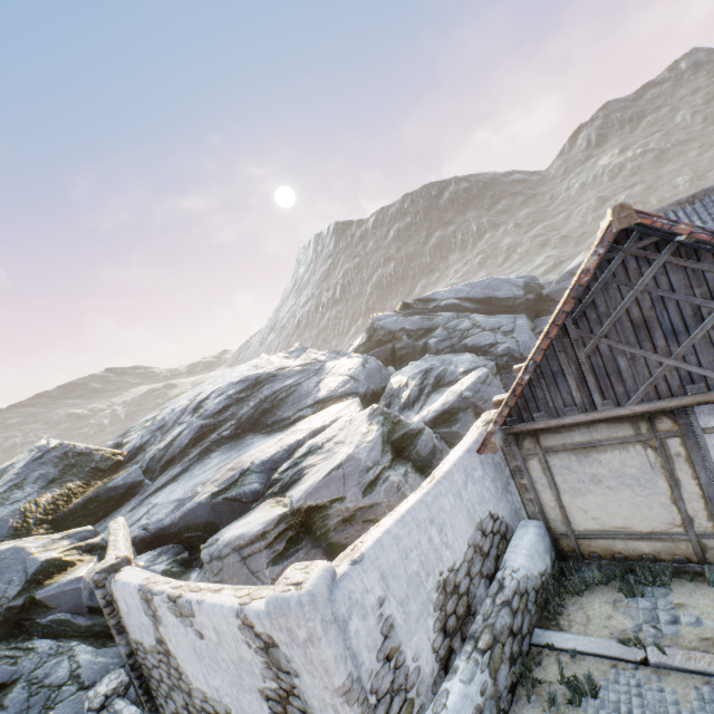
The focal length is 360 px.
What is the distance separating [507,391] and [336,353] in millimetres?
10373

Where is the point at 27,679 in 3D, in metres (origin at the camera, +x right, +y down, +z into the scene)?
(-6.93, 6.79, 7.50)

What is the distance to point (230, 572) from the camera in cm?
893

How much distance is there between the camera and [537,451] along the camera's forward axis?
269 inches

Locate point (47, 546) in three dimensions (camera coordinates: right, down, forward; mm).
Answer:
(-8618, 5264, 9938)

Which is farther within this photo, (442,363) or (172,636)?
(442,363)

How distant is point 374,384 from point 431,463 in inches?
323

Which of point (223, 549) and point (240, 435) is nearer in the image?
point (223, 549)

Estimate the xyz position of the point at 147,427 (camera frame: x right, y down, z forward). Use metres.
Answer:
(-11.74, 3.97, 20.03)

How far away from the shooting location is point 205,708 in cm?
602

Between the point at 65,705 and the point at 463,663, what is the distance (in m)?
8.16

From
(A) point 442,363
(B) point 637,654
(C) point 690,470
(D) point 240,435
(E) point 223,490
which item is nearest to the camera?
(B) point 637,654

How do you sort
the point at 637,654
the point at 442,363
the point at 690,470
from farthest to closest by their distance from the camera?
1. the point at 442,363
2. the point at 690,470
3. the point at 637,654

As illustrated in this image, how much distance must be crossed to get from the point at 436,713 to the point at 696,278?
6690 millimetres

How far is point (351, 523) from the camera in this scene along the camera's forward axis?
29.2 ft

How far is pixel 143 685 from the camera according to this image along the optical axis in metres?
7.36

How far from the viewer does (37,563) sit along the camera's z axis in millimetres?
9289

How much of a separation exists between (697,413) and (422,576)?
4.88 metres

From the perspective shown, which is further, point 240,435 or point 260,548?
point 240,435

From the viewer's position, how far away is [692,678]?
4.62 meters

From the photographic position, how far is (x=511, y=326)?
21.9 meters

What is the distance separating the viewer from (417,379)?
60.0ft

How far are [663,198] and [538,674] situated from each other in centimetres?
7298
